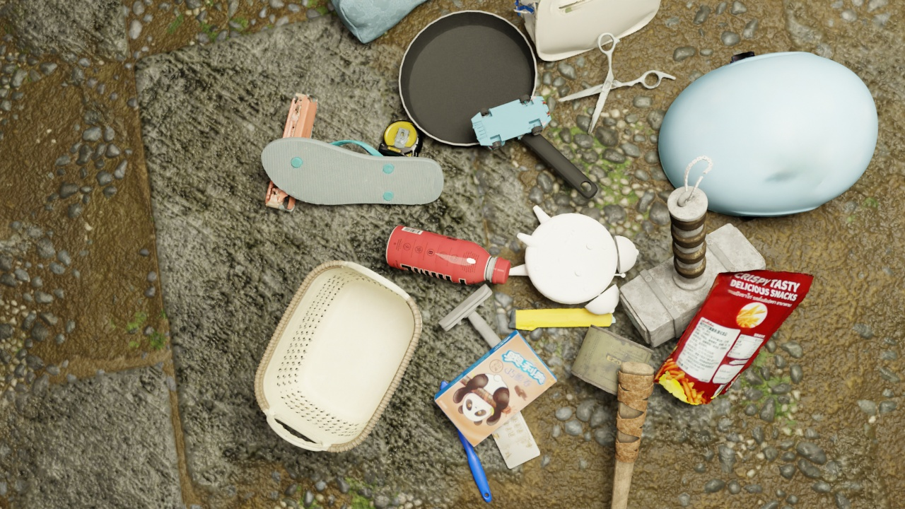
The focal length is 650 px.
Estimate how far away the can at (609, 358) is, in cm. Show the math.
Opposite edges: (585, 335), (649, 364)
Actual size: about 9.5 cm
Apparent size = sqrt((649 - 585)^2 + (364 - 335)^2) = 70 px
Distance = focal length * actual size / apparent size = 650 * 9.5 / 70 = 88.2 cm
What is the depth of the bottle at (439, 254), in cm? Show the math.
Opposite edges: (386, 244), (509, 274)
Actual size: about 18.1 cm
Apparent size = sqrt((509 - 386)^2 + (274 - 244)^2) = 127 px
Distance = focal length * actual size / apparent size = 650 * 18.1 / 127 = 92.6 cm
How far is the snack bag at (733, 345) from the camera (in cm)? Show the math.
Opposite edges: (785, 271), (680, 400)
Actual size: about 21.1 cm
Apparent size = sqrt((785 - 680)^2 + (400 - 271)^2) = 166 px
Distance = focal length * actual size / apparent size = 650 * 21.1 / 166 = 82.6 cm
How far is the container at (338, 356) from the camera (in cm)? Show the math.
Opposite edges: (379, 274), (288, 442)
Actual size: about 26.7 cm
Apparent size = sqrt((379 - 288)^2 + (442 - 274)^2) = 191 px
Distance = focal length * actual size / apparent size = 650 * 26.7 / 191 = 90.9 cm
